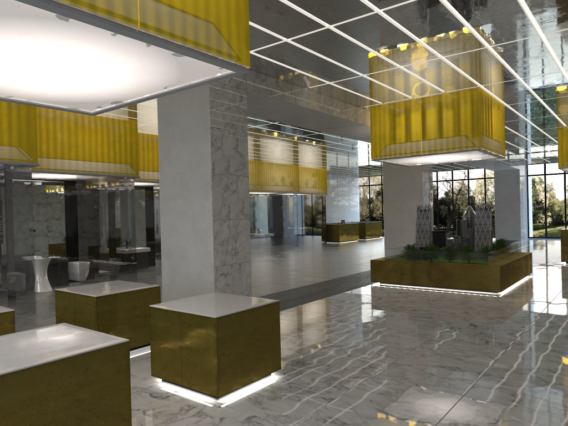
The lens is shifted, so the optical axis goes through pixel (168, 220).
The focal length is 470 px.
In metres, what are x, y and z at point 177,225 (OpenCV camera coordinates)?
(0.20, 0.12, 10.86)

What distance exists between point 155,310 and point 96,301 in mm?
1475

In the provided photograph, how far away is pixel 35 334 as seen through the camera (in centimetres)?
542

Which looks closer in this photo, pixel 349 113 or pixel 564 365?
pixel 564 365

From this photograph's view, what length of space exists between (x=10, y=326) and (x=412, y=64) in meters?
10.5

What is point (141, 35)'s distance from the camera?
4.31 meters

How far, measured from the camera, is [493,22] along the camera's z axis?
8715mm

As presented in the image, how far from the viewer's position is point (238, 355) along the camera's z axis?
648cm

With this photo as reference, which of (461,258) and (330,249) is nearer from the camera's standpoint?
(461,258)

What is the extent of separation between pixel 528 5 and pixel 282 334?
727 cm

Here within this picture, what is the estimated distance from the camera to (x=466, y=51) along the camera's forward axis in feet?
33.7

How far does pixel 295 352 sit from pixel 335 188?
37980mm

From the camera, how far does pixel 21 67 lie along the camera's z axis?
5.20 m

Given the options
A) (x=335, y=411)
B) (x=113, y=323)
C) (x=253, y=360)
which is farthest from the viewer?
(x=113, y=323)

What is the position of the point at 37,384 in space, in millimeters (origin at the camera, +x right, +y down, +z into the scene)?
(-1205, 1506, 4336)

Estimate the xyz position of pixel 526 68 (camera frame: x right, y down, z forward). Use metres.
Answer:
(8.80, -3.73, 11.65)

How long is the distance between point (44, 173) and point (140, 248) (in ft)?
24.5

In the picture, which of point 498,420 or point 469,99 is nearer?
point 498,420

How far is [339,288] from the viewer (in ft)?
50.5

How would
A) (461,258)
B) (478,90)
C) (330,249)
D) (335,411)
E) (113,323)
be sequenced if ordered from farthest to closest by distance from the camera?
(330,249) → (461,258) → (478,90) → (113,323) → (335,411)

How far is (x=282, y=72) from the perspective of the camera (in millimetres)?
11536

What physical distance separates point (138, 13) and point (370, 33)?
6.59 m

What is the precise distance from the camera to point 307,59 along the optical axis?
10.5 metres
